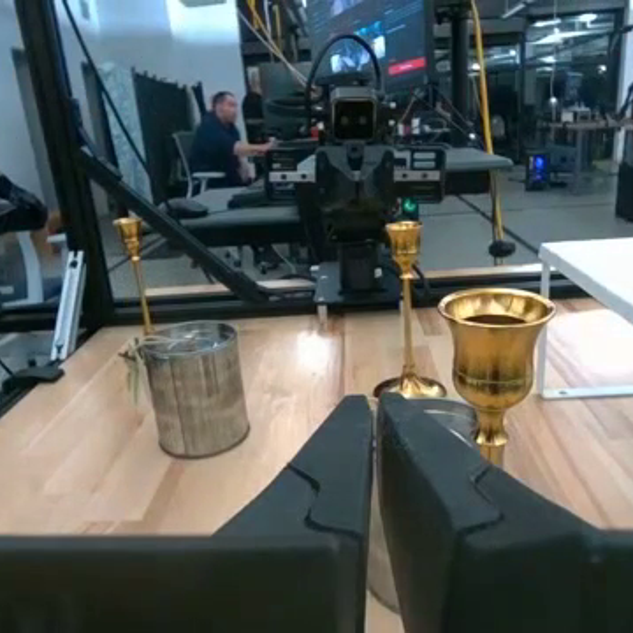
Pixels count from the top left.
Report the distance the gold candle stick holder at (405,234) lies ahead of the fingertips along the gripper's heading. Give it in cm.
36.5 cm
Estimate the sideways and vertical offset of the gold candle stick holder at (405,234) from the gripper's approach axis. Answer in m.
0.057 m right, 0.042 m down
